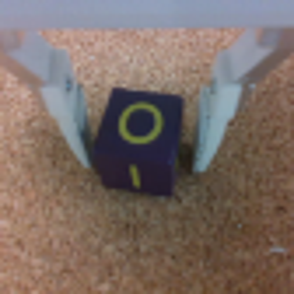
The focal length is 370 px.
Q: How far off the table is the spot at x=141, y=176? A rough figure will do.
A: 20 mm.
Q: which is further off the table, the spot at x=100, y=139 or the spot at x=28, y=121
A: The spot at x=100, y=139.
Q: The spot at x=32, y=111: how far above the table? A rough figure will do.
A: 0 mm.
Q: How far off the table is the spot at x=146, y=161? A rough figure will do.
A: 33 mm.
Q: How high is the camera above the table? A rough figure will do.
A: 164 mm.
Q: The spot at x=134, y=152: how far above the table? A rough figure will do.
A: 34 mm.
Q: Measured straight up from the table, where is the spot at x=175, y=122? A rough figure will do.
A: 34 mm.
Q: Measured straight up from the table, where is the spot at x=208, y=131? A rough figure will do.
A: 20 mm.
